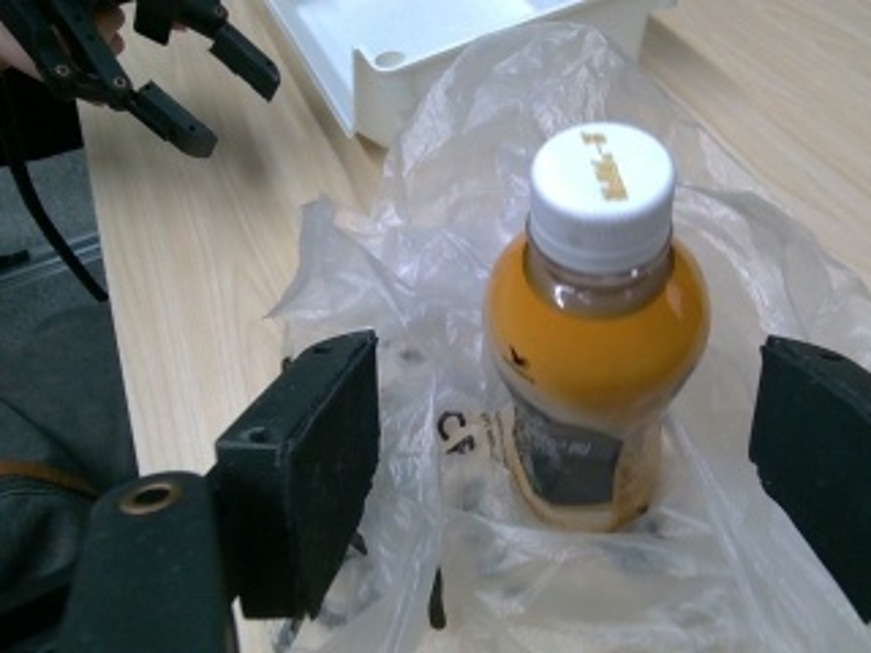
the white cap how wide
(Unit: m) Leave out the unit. 0.027
